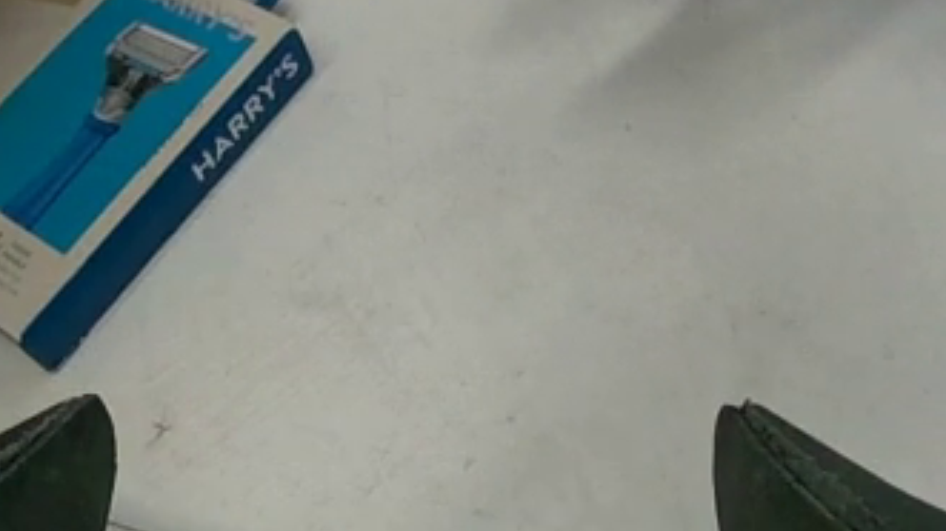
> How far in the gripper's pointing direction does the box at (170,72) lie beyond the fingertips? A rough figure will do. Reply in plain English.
0.32 metres along the approach axis.
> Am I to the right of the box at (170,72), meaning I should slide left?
Yep.
